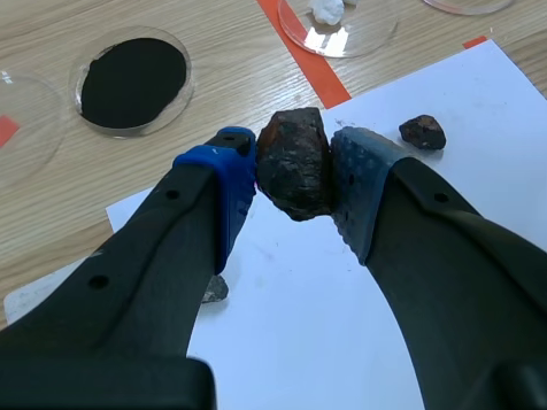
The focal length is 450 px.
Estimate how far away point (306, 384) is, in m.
0.24
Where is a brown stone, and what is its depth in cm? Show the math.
Location: (292, 159)
Edges: (294, 109), (294, 219)
Size in pixels = 219 - 109 = 110 px
Real size ~ 3.4 cm
Distance from the camera = focal length * real size / size in pixels = 450 * 3.4 / 110 = 13.9 cm
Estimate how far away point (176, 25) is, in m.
0.35
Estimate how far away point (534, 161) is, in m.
0.29
